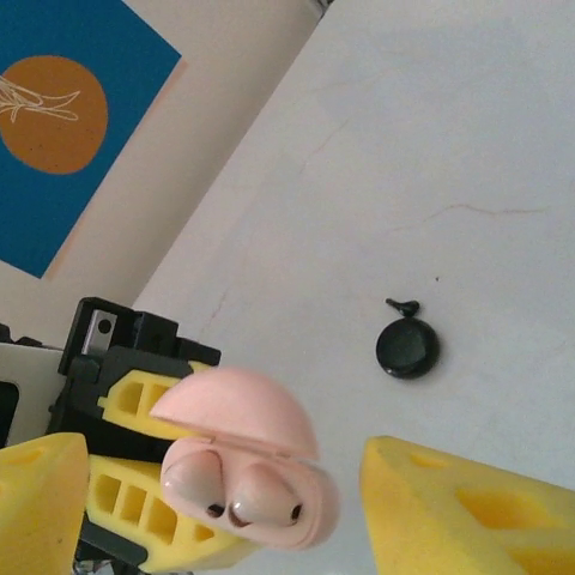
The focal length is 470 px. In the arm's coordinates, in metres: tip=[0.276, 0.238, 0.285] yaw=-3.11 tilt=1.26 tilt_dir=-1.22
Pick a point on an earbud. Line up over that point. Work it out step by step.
Earbud: pixel (264, 500)
Where the gripper would land: (308, 484)
Gap right in the image ≈ -0.009 m
Gap up in the image ≈ -0.003 m
Image right, in the arm's axes = (cos(yaw), sin(yaw)) = (cos(-3.11), sin(-3.11)) = (-1.000, -0.032)
Image up, in the arm's axes = (-sin(yaw), cos(yaw)) = (0.032, -1.000)
Move = gap right × image right + gap up × image up = -0.009 × (-1.000, -0.032) + (-0.003) × (0.032, -1.000) = (0.009, 0.003) m
Target = tip + move = (0.276, 0.238) + (0.009, 0.003) = (0.285, 0.241) m
Distance to move = √(0.009² + 0.003²) = 0.009 m
Lined up already (within 0.02 m)? 0.009 < 0.02, so yes
